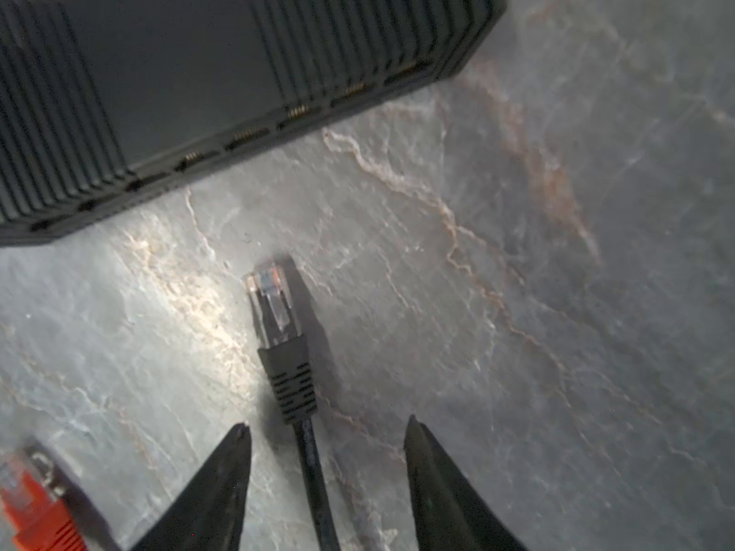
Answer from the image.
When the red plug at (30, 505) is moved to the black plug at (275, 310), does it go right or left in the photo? right
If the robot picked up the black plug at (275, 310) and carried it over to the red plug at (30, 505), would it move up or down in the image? down
